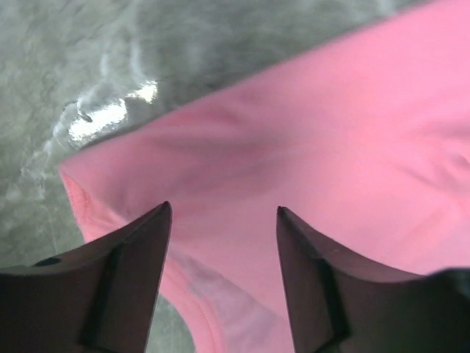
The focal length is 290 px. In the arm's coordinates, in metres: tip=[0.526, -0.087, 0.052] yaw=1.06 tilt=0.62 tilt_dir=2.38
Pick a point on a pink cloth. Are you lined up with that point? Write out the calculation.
Pink cloth: at (348, 135)
Spot straight below the gripper: (216, 192)
Offset right in the image: about 0.085 m
Offset up in the image: about 0.034 m
Image right, in the arm's axes = (cos(yaw), sin(yaw)) = (cos(1.06), sin(1.06)) = (0.489, 0.872)
Image up, in the arm's axes = (-sin(yaw), cos(yaw)) = (-0.872, 0.489)
Move = offset right * image right + offset up * image up = 0.085 * (0.489, 0.872) + 0.034 * (-0.872, 0.489) = (0.012, 0.091) m
Goal = tip + move = (0.526, -0.087) + (0.012, 0.091) = (0.538, 0.004) m
Distance to move = sqrt(0.012^2 + 0.091^2) = 0.092 m
Lined up (within 0.02 m)? 0.092 >= 0.02, so no
